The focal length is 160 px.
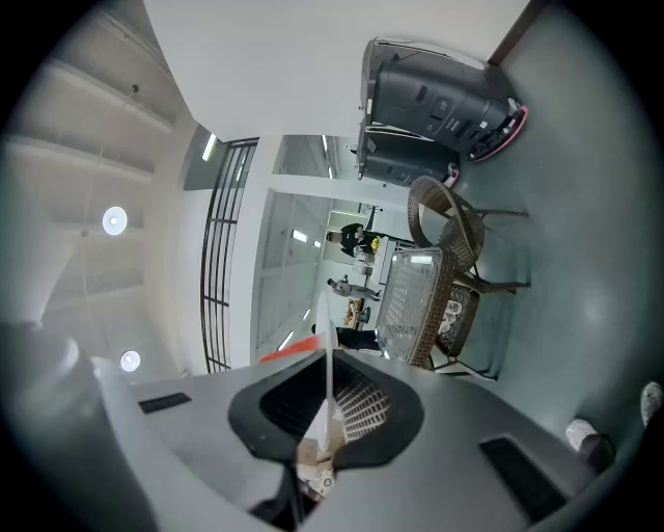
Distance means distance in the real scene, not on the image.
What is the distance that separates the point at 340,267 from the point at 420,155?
509.9 cm

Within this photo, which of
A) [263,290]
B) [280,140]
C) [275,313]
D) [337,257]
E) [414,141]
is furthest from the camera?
[337,257]

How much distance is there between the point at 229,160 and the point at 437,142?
3.126 metres

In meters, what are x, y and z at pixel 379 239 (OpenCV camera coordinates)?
(0.614, -0.407, 2.019)

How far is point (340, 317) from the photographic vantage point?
6330 millimetres

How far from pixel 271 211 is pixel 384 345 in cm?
275.4

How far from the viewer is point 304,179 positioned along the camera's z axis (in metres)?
1.961

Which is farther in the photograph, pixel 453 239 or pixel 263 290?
pixel 263 290

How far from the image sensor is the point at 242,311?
84.58 inches

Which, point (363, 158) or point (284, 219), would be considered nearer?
point (363, 158)

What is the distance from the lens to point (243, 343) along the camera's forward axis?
7.235 ft

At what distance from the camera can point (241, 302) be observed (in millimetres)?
2136

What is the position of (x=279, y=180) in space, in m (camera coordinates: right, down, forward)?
(-0.757, -1.270, 1.976)

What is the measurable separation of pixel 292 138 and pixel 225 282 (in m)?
2.985

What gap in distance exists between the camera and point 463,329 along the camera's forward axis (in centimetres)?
57.5

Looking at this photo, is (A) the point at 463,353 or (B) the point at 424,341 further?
(A) the point at 463,353

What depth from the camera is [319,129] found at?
68.91 inches

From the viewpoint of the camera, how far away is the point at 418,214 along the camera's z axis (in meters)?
0.879

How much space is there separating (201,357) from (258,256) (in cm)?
260.8

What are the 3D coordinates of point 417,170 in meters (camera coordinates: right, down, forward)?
(0.807, -0.948, 1.246)

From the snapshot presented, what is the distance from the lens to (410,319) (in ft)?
1.966

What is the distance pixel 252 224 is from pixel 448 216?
2.237 meters

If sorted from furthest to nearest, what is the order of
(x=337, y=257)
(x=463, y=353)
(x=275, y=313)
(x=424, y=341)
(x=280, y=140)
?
(x=337, y=257), (x=275, y=313), (x=280, y=140), (x=463, y=353), (x=424, y=341)
